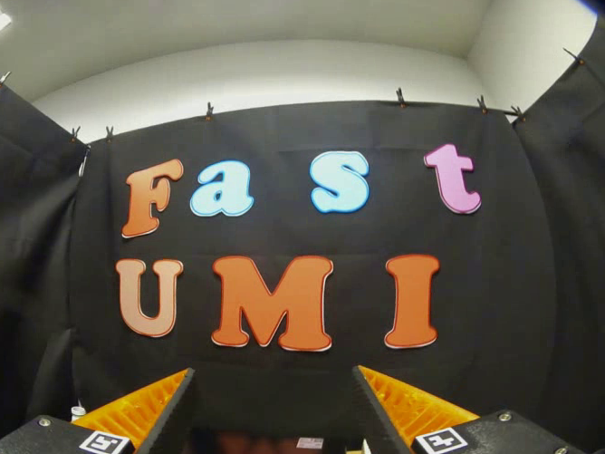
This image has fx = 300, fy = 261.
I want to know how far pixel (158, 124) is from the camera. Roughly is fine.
Looks like 1.11 m.
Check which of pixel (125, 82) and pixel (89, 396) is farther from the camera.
Pixel (125, 82) is the more distant one.
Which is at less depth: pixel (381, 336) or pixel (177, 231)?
Should be pixel (381, 336).
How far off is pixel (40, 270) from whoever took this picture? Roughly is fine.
About 0.78 m.
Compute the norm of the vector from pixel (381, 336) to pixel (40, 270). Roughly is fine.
~1.21 m
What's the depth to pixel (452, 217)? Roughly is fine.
The depth is 0.82 m.
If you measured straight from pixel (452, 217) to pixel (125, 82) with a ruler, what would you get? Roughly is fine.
Close to 2.38 m.
